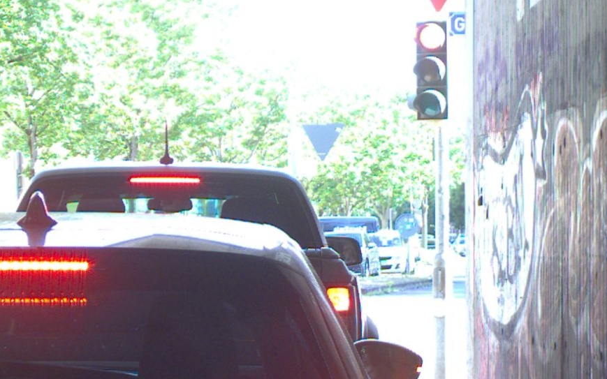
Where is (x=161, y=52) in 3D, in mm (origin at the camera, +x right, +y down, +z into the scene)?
(-4065, -3898, 68700)

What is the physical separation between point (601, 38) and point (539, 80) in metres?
2.29

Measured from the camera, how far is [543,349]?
1327cm

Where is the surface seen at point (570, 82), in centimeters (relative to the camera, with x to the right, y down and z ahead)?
(136, -54, 1229)

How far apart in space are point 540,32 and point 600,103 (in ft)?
7.15

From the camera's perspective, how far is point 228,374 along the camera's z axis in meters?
4.51

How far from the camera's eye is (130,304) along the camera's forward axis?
4.75 metres

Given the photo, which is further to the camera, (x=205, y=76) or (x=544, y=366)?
(x=205, y=76)

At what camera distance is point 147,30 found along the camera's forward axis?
6615cm

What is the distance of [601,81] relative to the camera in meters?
11.4

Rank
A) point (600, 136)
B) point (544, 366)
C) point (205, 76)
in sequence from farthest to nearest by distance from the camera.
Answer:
point (205, 76) → point (544, 366) → point (600, 136)

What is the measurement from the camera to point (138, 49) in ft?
219

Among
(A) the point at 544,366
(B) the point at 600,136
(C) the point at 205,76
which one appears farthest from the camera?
(C) the point at 205,76

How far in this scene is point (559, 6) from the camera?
505 inches

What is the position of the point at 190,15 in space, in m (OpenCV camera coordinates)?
(-3.68, -5.61, 78.06)

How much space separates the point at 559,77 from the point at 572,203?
91 cm

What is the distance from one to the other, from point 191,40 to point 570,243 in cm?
6810

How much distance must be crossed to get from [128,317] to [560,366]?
8.16 meters

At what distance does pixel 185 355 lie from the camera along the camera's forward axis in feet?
15.3

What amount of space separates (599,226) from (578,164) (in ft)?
2.35

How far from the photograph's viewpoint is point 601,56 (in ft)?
37.5

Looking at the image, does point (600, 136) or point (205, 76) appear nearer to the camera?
point (600, 136)

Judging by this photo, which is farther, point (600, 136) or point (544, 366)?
point (544, 366)
